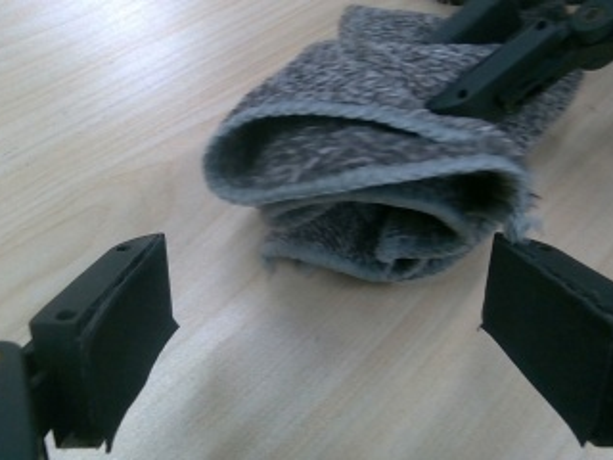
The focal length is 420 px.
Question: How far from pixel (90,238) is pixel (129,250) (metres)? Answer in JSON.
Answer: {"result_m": 0.083}

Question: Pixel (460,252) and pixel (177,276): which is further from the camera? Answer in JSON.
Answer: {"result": "pixel (177,276)"}

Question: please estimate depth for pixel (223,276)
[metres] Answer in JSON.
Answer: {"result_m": 0.150}

